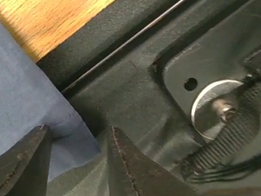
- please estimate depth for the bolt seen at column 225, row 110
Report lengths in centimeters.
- 16.2 centimeters
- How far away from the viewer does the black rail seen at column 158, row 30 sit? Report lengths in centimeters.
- 15.0 centimeters
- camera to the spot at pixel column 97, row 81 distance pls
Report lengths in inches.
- 6.0 inches
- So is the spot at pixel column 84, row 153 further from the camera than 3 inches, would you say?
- yes
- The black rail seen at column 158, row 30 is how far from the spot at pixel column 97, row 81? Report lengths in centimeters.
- 3.5 centimeters
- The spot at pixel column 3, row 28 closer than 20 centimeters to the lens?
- yes
